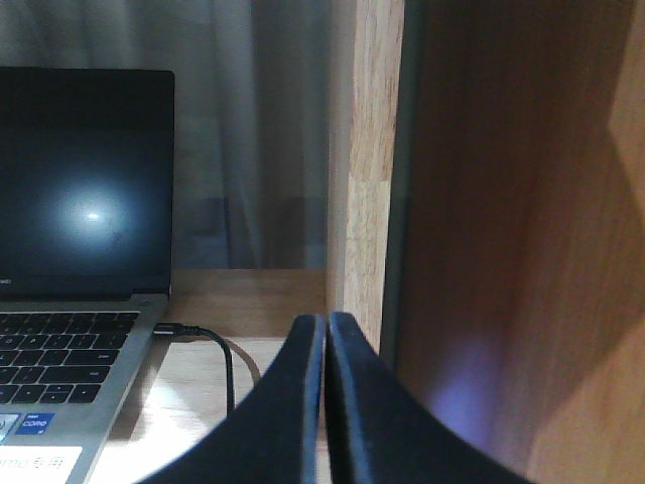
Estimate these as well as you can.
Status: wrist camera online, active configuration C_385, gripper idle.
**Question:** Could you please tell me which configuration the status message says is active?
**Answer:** Configuration C_385

**Question:** Give the 3D distance separating the surface at (60, 374) and the post near (368, 151). In centimeters, please. A rough figure will do.
**Answer:** approx. 29cm

**Question:** What's farther from the viewpoint: the surface at (560, 359) or the surface at (148, 358)?
**Answer:** the surface at (148, 358)

**Question:** In this picture, how far from the camera is the post near (368, 151) (centimeters)? A rough figure will do.
**Answer:** approx. 21cm

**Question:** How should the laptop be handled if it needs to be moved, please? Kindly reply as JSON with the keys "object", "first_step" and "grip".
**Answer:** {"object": "laptop", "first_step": "gently unplug the cable from its side and close the lid", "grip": "hold the base firmly from both sides, not by the screen"}

**Question:** Work out how far the dark brown side panel near (524, 202) is from the camera's viewpoint. In centimeters, please. A rough figure will do.
**Answer:** approx. 36cm

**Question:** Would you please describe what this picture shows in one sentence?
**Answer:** An open silver laptop with a dark screen and a black cable plugged into its side sits on a light wooden surface, beside an upright wooden post and a brown panel, with dark gripper fingers at the bottom and a greyish curtain-like backdrop behind.

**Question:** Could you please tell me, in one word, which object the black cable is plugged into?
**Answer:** Laptop

